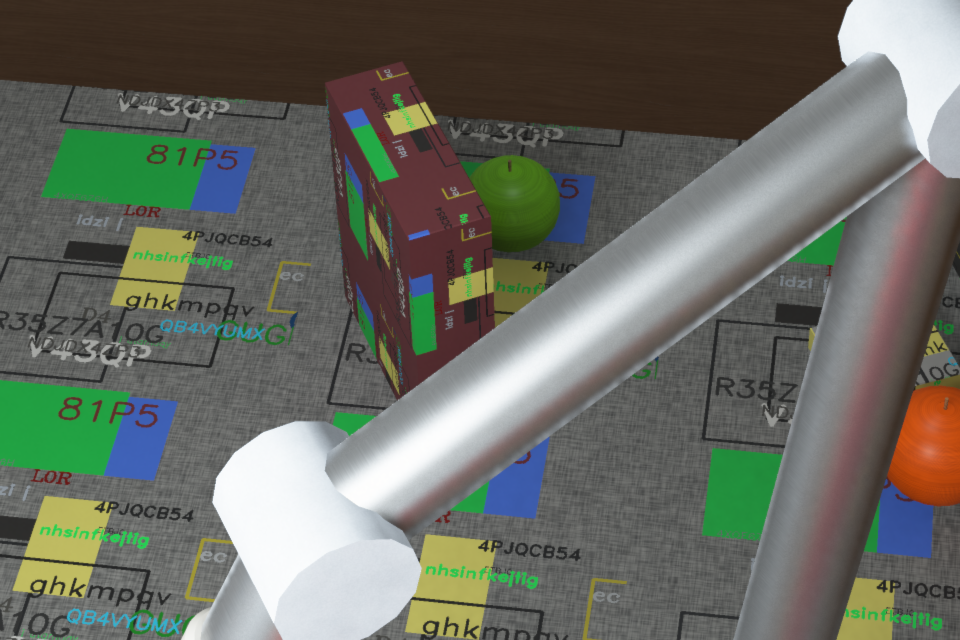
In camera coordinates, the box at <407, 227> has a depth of 1.74 m.
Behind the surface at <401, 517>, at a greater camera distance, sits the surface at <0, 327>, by 0.93 m.
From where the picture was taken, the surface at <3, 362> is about 1.97 m away.
